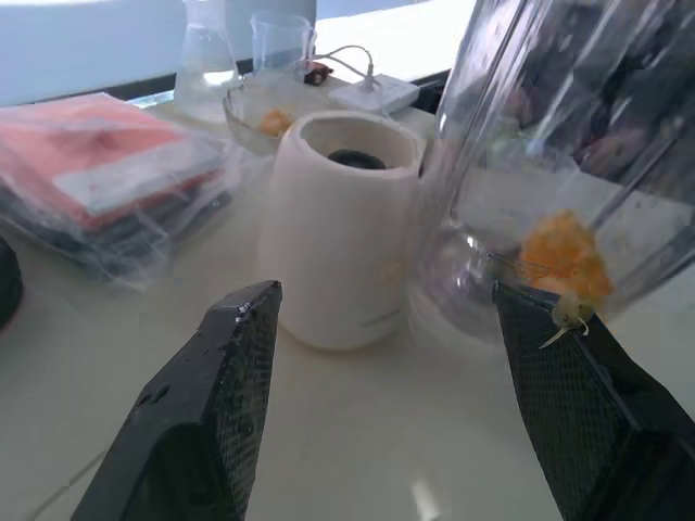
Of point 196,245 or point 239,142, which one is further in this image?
point 239,142

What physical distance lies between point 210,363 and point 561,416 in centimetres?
5.9

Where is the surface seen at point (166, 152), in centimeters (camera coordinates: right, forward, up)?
(-17.0, 40.3, 10.4)

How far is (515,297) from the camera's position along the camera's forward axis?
9.0cm

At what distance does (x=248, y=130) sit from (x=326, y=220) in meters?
0.284

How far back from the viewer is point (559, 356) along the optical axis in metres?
0.073

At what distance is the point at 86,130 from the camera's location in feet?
1.318

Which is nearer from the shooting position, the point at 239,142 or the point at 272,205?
the point at 272,205

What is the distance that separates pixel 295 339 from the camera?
0.345 meters

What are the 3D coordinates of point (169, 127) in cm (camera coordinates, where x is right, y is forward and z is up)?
(-18.2, 44.1, 13.9)

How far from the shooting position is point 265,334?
0.288 ft

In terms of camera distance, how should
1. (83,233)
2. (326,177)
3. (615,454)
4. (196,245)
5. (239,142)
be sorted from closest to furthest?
(615,454) < (326,177) < (83,233) < (196,245) < (239,142)

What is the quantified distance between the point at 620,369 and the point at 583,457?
0.015m

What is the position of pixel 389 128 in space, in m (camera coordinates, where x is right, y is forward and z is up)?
(0.032, 0.319, 0.100)

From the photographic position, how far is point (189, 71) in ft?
1.819

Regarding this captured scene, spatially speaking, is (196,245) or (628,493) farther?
(196,245)

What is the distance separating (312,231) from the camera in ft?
0.918

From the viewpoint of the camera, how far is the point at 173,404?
6.0 cm

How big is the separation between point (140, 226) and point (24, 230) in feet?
0.327

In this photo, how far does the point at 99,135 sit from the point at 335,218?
277 millimetres

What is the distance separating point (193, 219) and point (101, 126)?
143mm

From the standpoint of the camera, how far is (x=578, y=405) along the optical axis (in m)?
0.068

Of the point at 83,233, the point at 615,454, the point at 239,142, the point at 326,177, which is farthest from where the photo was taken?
the point at 239,142
